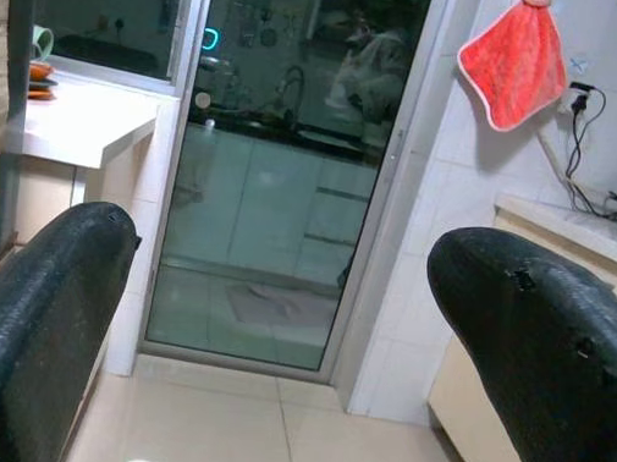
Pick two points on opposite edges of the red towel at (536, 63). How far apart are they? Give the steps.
Real size ≈ 21.5 cm
Endpoints: (494, 23), (563, 90)
Size in the image = sqrt((563 - 494)^2 + (90 - 23)^2) = 96 px
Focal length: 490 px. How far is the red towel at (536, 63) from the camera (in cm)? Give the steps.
Depth = focal length * real size / size in the image = 490 * 21.5 / 96 = 109.7 cm
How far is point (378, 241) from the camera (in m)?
1.36
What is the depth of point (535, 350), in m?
0.07
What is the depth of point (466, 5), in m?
1.16
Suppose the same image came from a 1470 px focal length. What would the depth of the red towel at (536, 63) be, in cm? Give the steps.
Depth = focal length * real size / size in the image = 1470 * 21.5 / 96 = 329.2 cm
